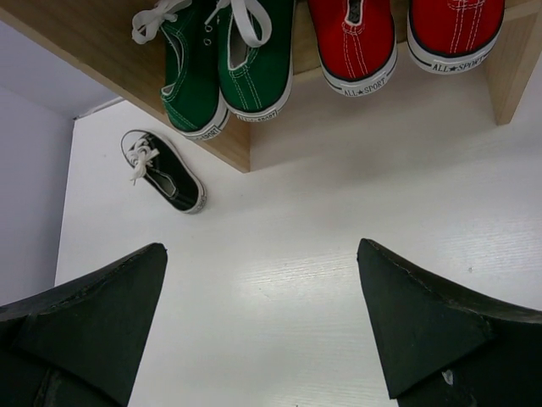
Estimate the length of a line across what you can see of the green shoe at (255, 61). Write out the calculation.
True span ~ 6.4 cm
Edges: (218, 61), (292, 61)
Span in pixels = 292 - 218 = 74 px
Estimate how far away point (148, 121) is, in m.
0.731
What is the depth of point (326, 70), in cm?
28.2
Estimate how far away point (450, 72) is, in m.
0.255
